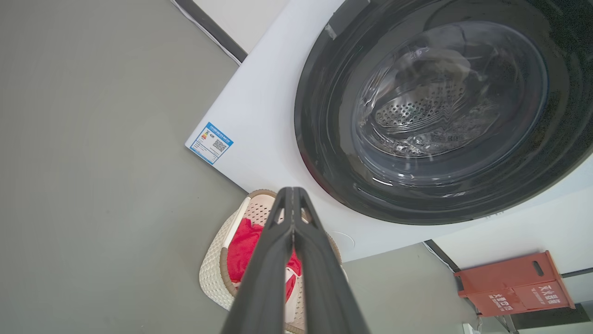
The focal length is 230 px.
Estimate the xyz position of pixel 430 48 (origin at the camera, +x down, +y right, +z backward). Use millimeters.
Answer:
(-176, 217, -355)

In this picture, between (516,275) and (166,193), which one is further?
(516,275)

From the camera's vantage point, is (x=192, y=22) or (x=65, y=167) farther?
(x=192, y=22)

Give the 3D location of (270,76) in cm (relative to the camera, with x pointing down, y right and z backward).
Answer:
(-14.9, -4.5, -40.8)

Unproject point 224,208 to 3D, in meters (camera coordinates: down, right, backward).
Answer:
(0.130, -0.184, -0.585)

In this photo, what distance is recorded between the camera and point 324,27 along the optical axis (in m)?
0.328

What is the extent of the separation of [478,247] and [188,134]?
5.340 ft

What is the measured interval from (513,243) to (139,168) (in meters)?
1.771

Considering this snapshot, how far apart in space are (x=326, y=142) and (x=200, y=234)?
13.95 inches

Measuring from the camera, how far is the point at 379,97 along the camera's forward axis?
42.8 centimetres

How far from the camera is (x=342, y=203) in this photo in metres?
0.542

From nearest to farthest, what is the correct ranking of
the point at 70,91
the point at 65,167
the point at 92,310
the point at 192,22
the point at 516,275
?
the point at 92,310 < the point at 65,167 < the point at 70,91 < the point at 192,22 < the point at 516,275

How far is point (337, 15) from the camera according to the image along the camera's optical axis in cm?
31.2

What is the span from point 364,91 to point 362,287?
70.8 centimetres

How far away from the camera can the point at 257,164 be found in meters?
0.555

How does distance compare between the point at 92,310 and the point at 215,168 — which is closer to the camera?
the point at 92,310

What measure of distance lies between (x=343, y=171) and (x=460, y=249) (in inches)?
52.40

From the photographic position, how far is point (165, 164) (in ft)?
1.768

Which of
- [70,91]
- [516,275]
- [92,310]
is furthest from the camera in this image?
[516,275]

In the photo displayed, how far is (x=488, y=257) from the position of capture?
4.348ft

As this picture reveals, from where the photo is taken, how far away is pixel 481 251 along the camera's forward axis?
1300mm

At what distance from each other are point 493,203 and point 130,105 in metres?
0.862

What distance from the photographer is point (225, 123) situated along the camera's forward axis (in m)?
0.497
